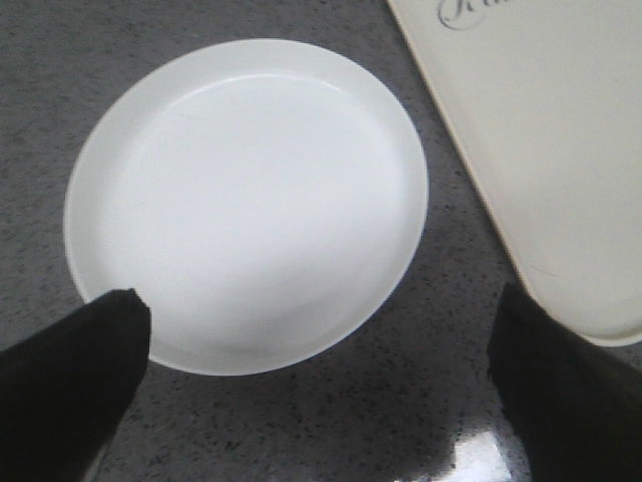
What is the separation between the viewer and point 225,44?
290 millimetres

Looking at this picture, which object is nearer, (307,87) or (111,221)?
(111,221)

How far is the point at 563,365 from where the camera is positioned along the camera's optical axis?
0.077 metres

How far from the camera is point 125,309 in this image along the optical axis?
9.0cm

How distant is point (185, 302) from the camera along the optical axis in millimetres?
251

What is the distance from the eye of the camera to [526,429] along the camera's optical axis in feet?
0.289

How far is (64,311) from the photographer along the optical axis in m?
0.257

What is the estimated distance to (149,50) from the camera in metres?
0.319

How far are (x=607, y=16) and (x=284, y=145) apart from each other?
0.692ft

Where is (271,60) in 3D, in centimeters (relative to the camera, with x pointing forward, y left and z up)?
(29.3, 3.0, 9.4)

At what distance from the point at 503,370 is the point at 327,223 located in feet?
0.570

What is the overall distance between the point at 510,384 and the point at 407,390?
0.148m

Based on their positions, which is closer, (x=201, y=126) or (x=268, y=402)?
(x=268, y=402)

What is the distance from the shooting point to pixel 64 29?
1.082ft

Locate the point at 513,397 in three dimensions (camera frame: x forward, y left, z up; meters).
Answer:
(0.093, -0.036, -0.033)

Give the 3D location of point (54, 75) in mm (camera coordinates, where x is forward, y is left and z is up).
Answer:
(315, 170, 91)

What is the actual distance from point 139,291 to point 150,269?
0.042 ft

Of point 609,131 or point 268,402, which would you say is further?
point 609,131

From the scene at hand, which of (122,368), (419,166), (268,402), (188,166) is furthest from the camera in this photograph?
(188,166)

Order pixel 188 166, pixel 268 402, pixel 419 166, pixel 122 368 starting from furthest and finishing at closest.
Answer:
pixel 188 166, pixel 419 166, pixel 268 402, pixel 122 368

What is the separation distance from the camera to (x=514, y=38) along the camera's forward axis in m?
0.297

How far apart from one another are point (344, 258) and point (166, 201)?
10.5 cm

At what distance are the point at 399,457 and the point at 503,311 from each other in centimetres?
15.4
